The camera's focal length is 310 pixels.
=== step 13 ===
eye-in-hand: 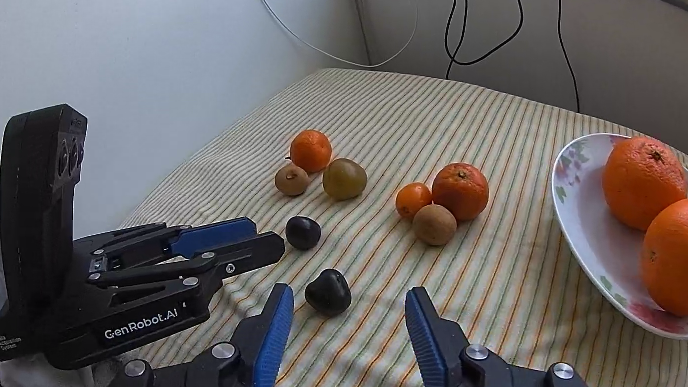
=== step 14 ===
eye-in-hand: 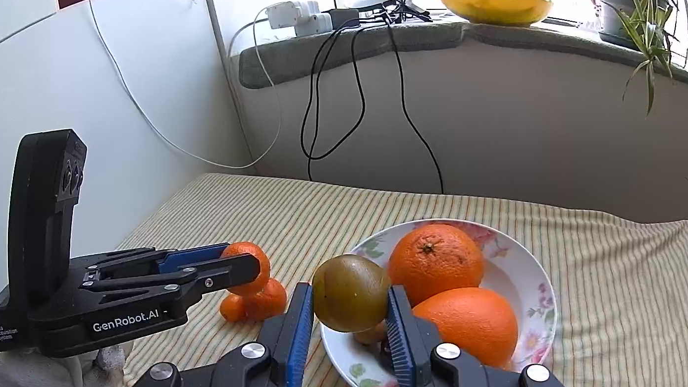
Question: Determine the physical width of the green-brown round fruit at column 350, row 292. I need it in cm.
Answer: For the green-brown round fruit at column 350, row 292, the width is 2.8 centimeters.

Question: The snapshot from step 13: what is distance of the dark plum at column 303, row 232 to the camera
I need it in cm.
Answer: The camera is separated from the dark plum at column 303, row 232 by 20.3 centimeters.

